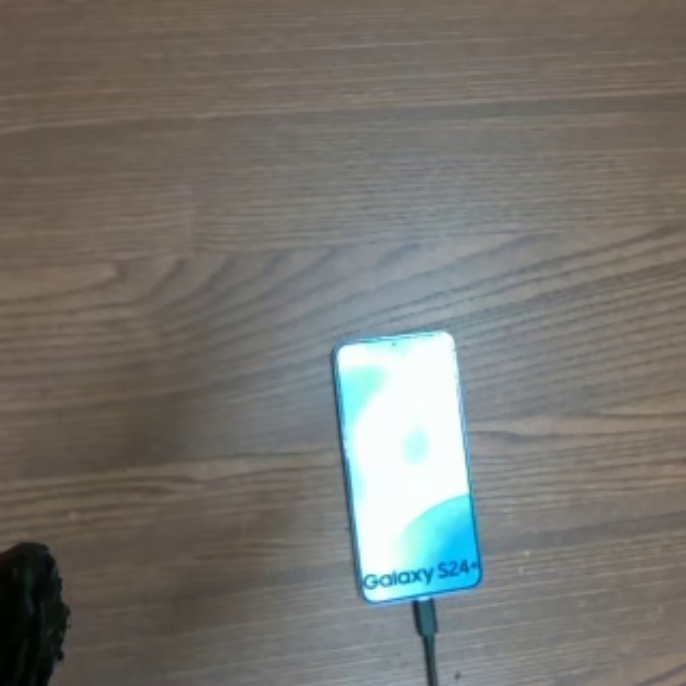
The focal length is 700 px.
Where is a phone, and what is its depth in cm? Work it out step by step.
Position in the image: (404, 434)
Edge pixels: (391, 338), (422, 596)
Size in the image = √((422 − 391)² + (596 − 338)²) = 260 px
Real size ≈ 15.6 cm
Depth = focal length × real size ÷ size in the image = 700 × 15.6 ÷ 260 = 42.0 cm
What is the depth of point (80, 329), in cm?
41.2
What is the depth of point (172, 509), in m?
0.409
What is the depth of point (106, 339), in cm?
41.4
